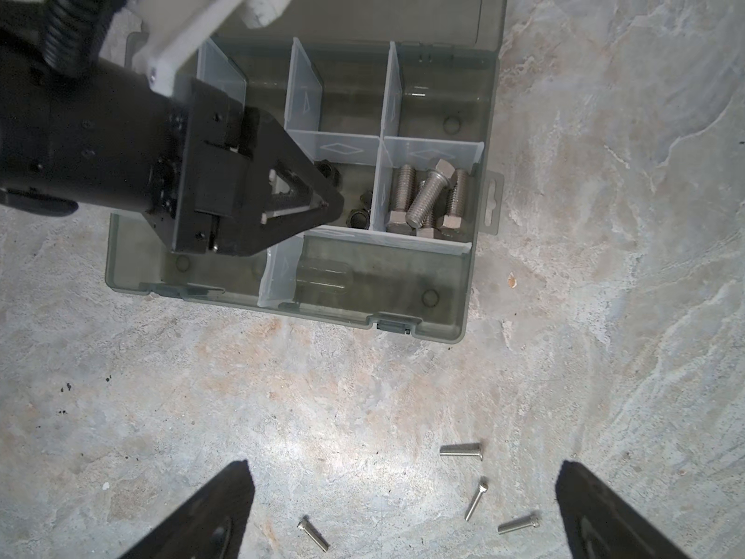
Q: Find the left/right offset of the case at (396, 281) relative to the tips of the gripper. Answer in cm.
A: left by 0.2cm
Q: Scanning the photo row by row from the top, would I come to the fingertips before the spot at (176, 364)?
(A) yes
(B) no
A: B
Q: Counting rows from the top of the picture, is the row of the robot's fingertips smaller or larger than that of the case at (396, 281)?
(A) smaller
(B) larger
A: B
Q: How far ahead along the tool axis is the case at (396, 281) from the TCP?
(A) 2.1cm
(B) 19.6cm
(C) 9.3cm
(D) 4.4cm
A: B
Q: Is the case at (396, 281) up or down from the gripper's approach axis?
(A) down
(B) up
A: A
